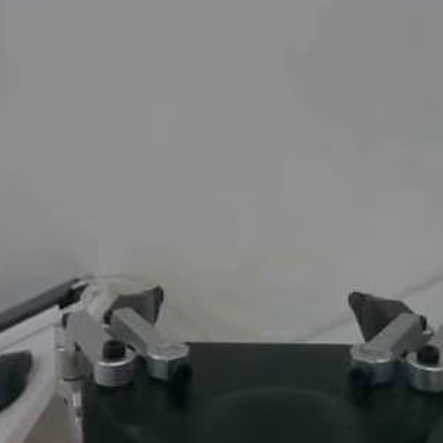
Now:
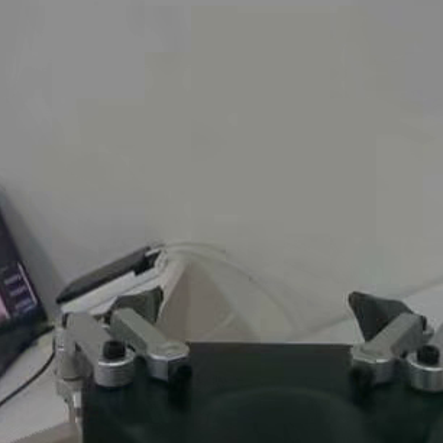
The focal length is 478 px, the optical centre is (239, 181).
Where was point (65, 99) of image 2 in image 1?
out of view
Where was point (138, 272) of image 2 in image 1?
[63, 306]
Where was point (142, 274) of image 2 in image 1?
[67, 308]
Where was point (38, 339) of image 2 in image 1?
out of view
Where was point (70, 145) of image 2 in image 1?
out of view
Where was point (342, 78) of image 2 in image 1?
[269, 114]
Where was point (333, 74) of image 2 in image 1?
[261, 109]
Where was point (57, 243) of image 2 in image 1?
out of view
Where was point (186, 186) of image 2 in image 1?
[115, 217]
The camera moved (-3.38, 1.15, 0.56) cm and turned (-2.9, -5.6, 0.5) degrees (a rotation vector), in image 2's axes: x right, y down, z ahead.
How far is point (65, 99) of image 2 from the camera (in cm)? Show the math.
Same point in image 1: out of view, so can't triangulate
Estimated depth ~ 71.0 cm
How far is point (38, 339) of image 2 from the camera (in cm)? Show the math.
Same point in image 1: out of view, so can't triangulate
Estimated depth ~ 68.1 cm
